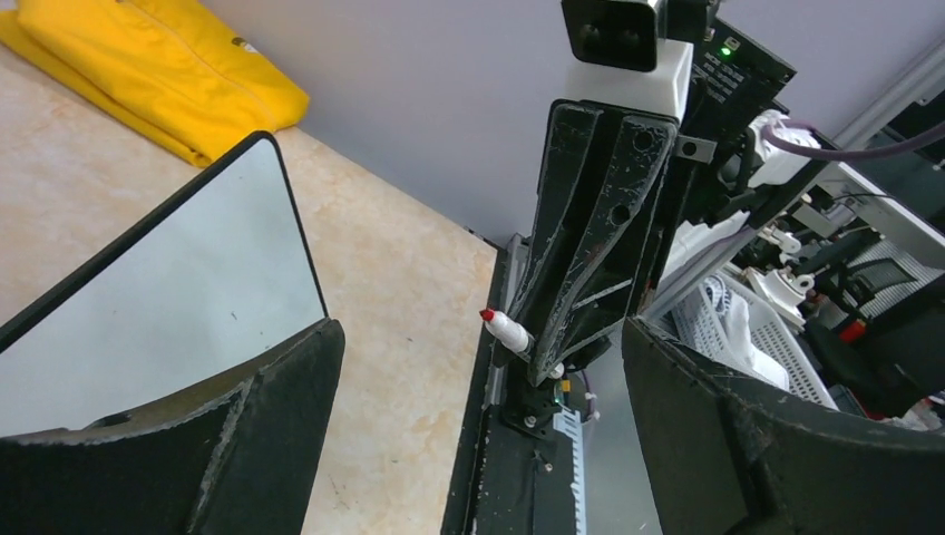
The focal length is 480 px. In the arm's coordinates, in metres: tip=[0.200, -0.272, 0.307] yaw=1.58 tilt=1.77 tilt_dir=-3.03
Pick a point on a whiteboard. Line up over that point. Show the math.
Whiteboard: pixel (207, 292)
Spot straight below the gripper: below the picture
Offset right in the picture ~ -0.104 m
Offset up in the picture ~ 0.103 m
Picture right, in the arm's axes = (cos(yaw), sin(yaw)) = (cos(1.58), sin(1.58)) = (-0.009, 1.000)
Picture up, in the arm's axes = (-sin(yaw), cos(yaw)) = (-1.000, -0.009)
Move = offset right * picture right + offset up * picture up = -0.104 * (-0.009, 1.000) + 0.103 * (-1.000, -0.009) = (-0.102, -0.105) m
New position = tip + move = (0.200, -0.272) + (-0.102, -0.105) = (0.098, -0.377) m
Distance to move = sqrt((-0.102)**2 + (-0.105)**2) = 0.146 m
Lined up before the move (within 0.02 m)? 0.146 >= 0.02, so no
